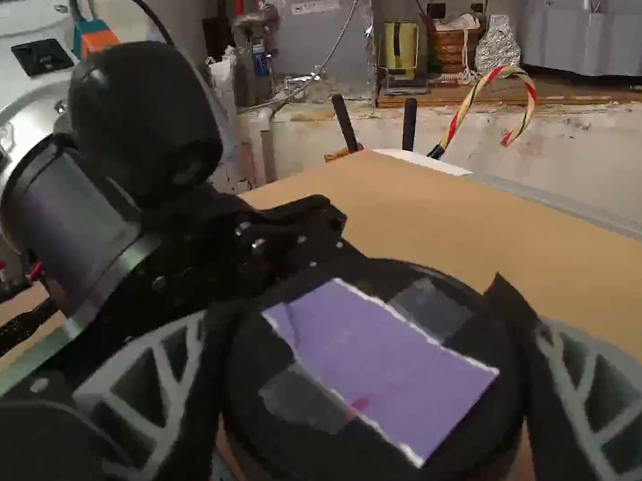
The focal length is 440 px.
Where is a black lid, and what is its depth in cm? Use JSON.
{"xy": [306, 470], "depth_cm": 7.3}
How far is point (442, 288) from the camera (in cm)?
10.4
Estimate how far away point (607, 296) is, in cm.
22.4
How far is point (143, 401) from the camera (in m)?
0.080
